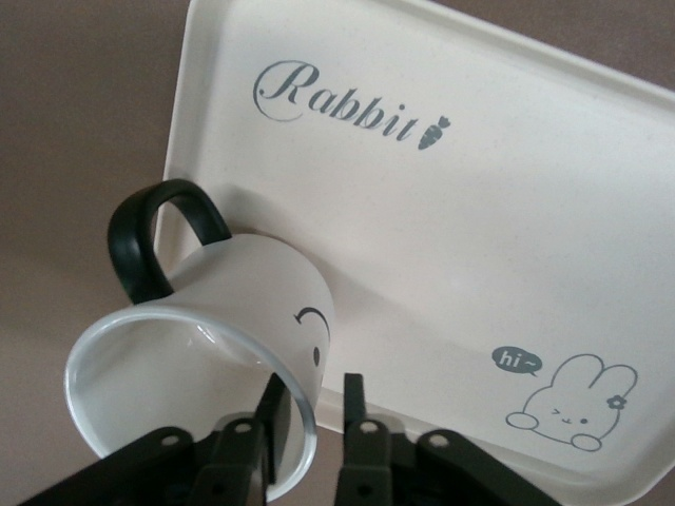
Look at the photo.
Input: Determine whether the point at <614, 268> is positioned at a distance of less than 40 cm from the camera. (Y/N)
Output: Y
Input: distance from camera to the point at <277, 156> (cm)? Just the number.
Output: 19.3
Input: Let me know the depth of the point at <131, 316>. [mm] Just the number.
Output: 133
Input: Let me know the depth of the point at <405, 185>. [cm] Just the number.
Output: 19.1
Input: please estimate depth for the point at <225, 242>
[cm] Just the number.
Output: 19.3
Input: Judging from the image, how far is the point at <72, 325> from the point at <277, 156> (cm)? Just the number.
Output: 17.4
